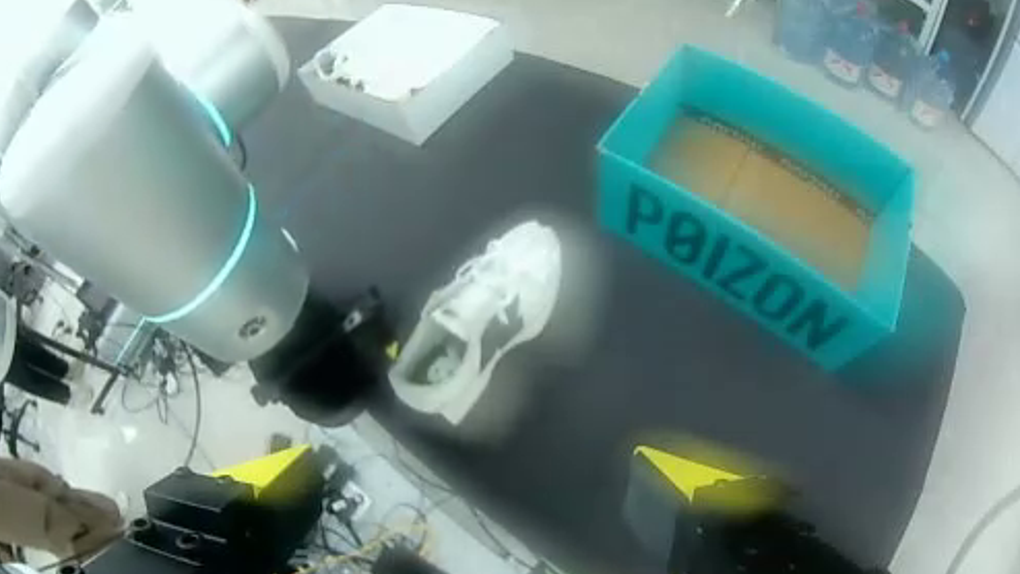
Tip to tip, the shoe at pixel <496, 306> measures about twenty-eight centimetres.
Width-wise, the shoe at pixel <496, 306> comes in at eleven centimetres.
